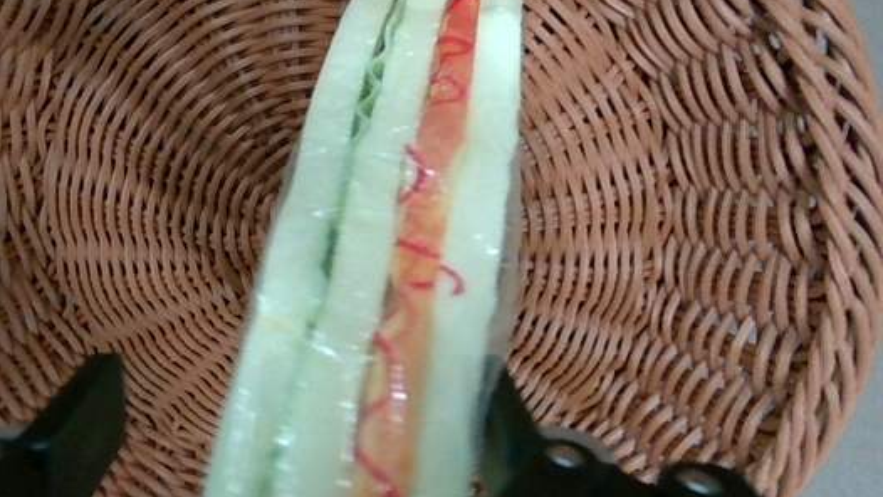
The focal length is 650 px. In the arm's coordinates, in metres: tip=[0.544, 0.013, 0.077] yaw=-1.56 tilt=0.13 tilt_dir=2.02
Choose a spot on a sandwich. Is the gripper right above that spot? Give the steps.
Sandwich: pixel (380, 287)
Going straight down, the gripper lands at: (302, 370)
Gap right in the picture ≈ 0.020 m
Gap up in the picture ≈ 0.032 m
Picture right, in the arm's axes = (cos(yaw), sin(yaw)) = (cos(-1.56), sin(-1.56)) = (0.011, -1.000)
Picture up, in the arm's axes = (-sin(yaw), cos(yaw)) = (1.000, 0.011)
Move = gap right × picture right + gap up × picture up = 0.020 × (0.011, -1.000) + 0.032 × (1.000, 0.011) = (0.032, -0.020) m
New position = tip + move = (0.544, 0.013) + (0.032, -0.020) = (0.576, -0.007) m
Length of the move = √(0.032² + (-0.020)²) = 0.038 m
Lined up (within 0.02 m)? 0.038 ≥ 0.02, so no
